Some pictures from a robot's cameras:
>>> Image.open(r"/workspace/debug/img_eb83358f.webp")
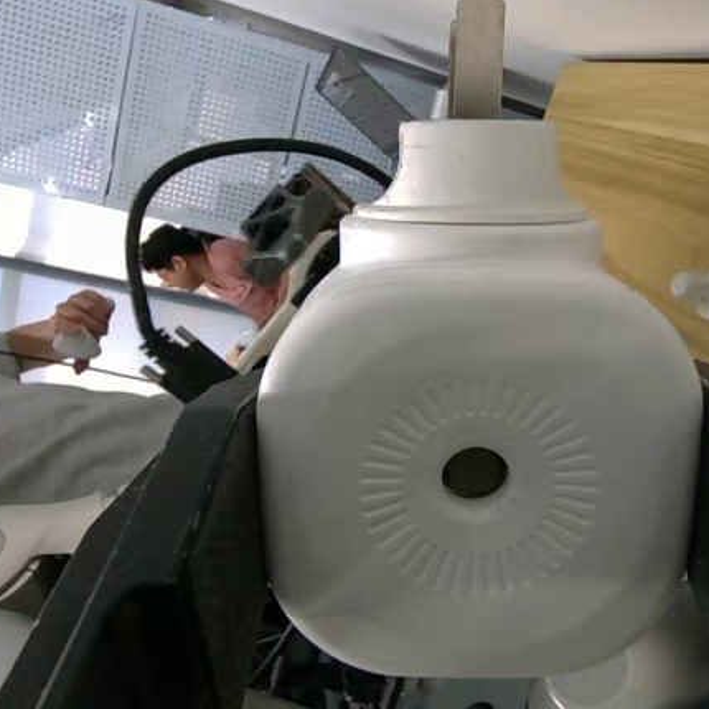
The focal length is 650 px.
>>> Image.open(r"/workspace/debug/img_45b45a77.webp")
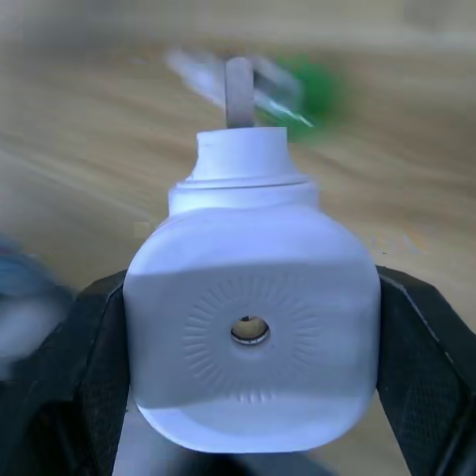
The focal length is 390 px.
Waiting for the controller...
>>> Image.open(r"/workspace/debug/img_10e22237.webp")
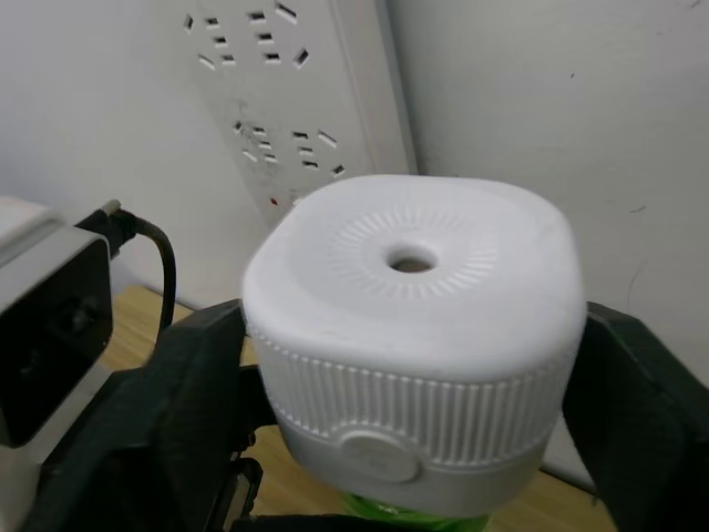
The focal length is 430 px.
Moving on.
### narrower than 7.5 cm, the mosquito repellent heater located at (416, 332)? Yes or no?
yes

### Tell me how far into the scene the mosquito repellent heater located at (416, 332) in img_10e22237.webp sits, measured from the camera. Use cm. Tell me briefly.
The mosquito repellent heater located at (416, 332) in img_10e22237.webp sits about 6.4 cm away.

